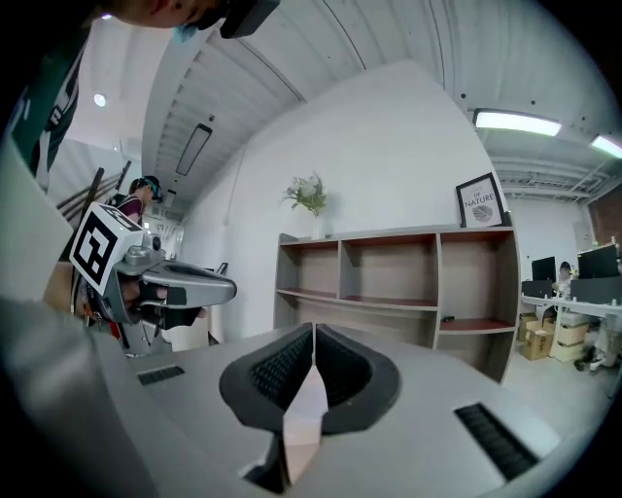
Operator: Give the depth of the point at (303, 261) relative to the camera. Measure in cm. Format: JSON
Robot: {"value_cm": 77.3}
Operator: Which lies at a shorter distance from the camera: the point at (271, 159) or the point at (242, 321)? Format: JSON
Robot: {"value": "point at (242, 321)"}
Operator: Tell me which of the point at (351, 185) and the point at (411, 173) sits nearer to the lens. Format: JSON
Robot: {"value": "point at (411, 173)"}
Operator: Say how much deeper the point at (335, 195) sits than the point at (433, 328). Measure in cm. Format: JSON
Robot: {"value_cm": 40.4}
